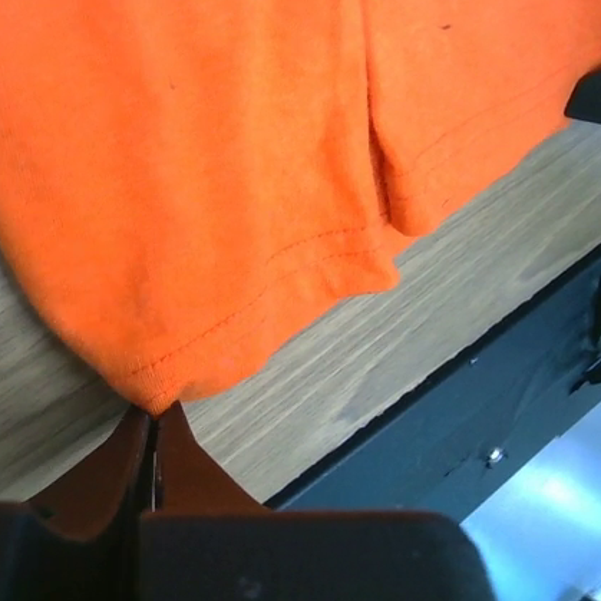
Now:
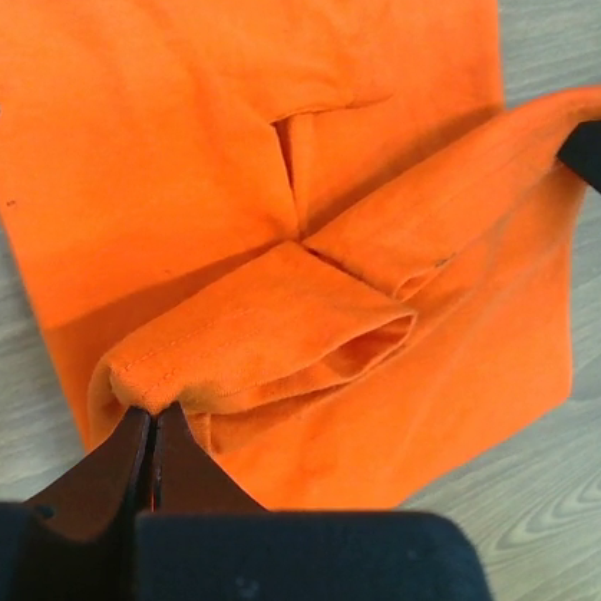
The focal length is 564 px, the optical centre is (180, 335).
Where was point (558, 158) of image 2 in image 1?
moved
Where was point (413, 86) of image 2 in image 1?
out of view
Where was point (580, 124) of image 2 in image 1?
moved
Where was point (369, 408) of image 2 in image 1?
out of view
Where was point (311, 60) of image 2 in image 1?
out of view
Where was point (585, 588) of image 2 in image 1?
out of view
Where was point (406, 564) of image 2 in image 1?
on the gripper
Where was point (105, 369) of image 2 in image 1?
moved
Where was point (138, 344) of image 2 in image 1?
moved
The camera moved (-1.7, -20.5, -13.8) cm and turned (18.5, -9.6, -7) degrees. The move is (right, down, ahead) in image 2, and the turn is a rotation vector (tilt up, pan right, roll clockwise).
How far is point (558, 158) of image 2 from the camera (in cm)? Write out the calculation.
Match in image 1: it moved, so can't triangulate
Depth: about 19.3 cm
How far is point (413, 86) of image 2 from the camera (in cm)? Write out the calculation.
Match in image 1: out of view, so can't triangulate
Depth: about 21.8 cm
